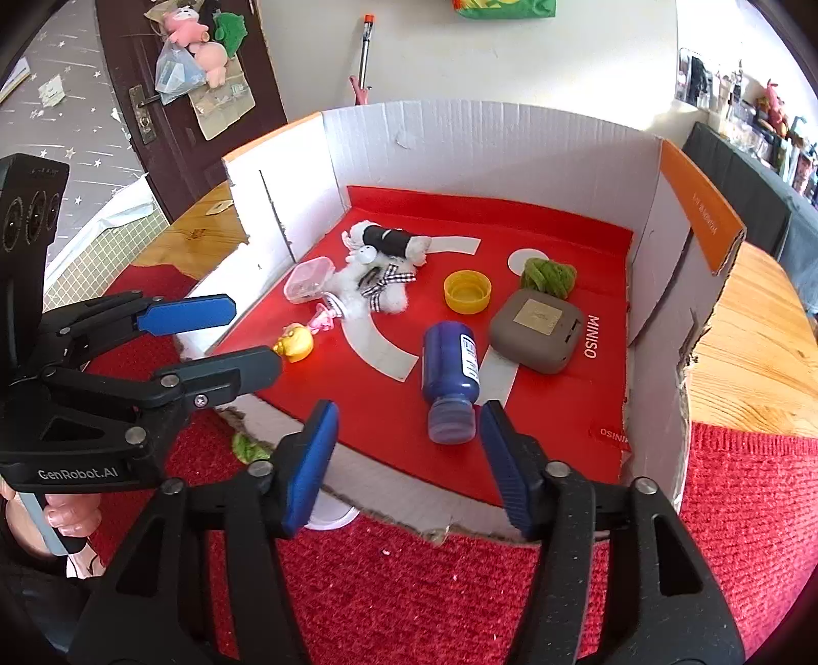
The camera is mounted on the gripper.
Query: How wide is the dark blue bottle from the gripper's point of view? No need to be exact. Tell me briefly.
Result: 3 cm wide.
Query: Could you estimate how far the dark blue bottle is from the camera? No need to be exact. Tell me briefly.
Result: 14 cm or so.
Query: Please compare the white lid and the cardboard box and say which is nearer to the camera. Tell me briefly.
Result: Closer: the white lid
